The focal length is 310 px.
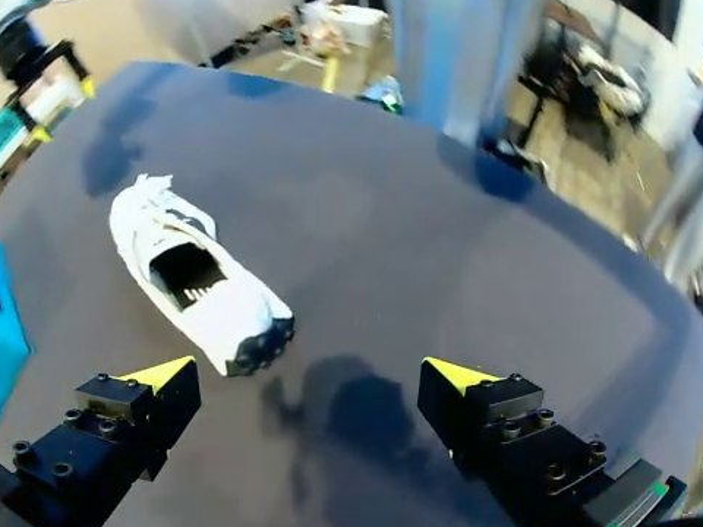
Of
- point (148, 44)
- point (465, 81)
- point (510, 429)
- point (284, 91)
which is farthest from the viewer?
point (148, 44)

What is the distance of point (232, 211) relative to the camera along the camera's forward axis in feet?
1.18

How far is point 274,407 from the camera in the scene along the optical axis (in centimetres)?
26.2

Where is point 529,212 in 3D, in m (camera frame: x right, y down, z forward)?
(0.230, -0.060, 0.347)

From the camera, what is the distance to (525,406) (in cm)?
7.1

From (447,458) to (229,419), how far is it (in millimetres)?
210

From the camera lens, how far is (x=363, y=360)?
0.28m

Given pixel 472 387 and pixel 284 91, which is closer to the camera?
pixel 472 387

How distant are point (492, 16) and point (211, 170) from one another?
0.61 m

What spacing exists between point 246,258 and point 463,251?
0.790 feet

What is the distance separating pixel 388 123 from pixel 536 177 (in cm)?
73.9

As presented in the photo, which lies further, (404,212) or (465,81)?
(465,81)

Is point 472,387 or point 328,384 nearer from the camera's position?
point 472,387

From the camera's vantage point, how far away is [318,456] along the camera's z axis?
0.24 metres

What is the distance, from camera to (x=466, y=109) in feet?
2.16

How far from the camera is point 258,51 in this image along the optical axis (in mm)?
2008

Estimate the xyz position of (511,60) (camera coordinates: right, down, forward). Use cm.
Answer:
(38.3, -44.3, 52.1)

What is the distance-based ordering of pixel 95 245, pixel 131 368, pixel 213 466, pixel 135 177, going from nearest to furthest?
pixel 213 466 < pixel 131 368 < pixel 95 245 < pixel 135 177

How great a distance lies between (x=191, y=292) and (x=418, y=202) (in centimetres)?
26.8

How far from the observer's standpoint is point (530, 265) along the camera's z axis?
31.7 cm

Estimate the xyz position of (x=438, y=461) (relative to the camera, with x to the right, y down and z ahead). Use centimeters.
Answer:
(8.6, 18.2, 23.6)

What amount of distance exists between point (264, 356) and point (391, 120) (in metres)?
0.36

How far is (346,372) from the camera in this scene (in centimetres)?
27.7
